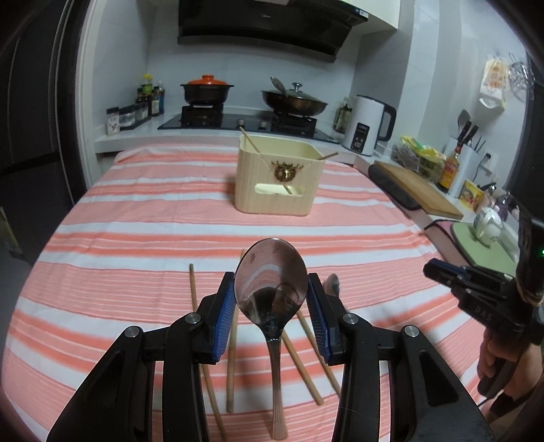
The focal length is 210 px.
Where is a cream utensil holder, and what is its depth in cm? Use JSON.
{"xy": [286, 163], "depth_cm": 35.5}
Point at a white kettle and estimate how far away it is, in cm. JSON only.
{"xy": [361, 135], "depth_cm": 72.1}
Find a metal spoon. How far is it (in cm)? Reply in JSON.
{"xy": [274, 284], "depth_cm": 11.4}
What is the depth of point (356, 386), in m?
0.046
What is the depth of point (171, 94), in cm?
95.6
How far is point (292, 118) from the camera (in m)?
0.884
